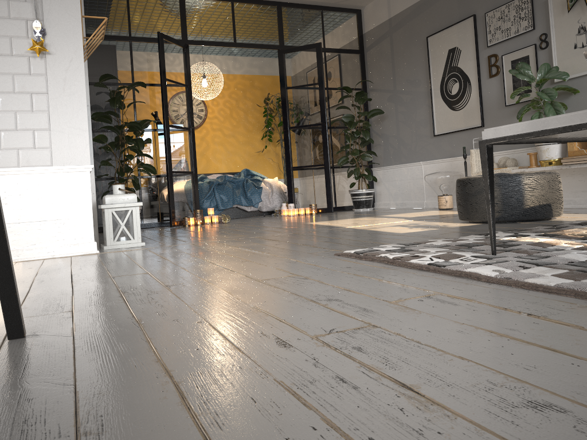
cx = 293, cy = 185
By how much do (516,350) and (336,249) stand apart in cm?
176

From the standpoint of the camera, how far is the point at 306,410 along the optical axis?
2.40 feet

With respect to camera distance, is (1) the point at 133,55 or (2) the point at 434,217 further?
(1) the point at 133,55

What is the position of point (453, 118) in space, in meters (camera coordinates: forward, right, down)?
(5.93, 1.87, -0.78)

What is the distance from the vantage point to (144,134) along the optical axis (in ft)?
20.7

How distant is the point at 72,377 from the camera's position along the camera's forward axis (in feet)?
3.08

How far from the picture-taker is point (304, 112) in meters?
6.95

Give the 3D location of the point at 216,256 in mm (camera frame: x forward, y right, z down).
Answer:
(2741, -414, 384)

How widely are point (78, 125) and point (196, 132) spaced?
5891mm

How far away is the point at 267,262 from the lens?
7.70 ft

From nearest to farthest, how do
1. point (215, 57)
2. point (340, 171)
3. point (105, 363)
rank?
1. point (105, 363)
2. point (340, 171)
3. point (215, 57)

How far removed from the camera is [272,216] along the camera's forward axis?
7.13 m

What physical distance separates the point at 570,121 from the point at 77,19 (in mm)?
3087

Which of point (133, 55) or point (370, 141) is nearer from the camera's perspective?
point (133, 55)

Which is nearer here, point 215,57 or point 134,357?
point 134,357

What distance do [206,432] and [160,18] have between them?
6.44m

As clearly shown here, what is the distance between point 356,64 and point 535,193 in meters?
4.59

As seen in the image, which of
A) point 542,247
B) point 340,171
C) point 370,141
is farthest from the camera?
point 340,171

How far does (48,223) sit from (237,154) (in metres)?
6.31

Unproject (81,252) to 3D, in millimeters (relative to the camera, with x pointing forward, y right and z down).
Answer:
(3368, -1410, 445)

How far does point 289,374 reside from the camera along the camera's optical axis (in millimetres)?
887

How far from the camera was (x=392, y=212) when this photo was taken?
6.02 m

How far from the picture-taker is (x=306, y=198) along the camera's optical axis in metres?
6.96
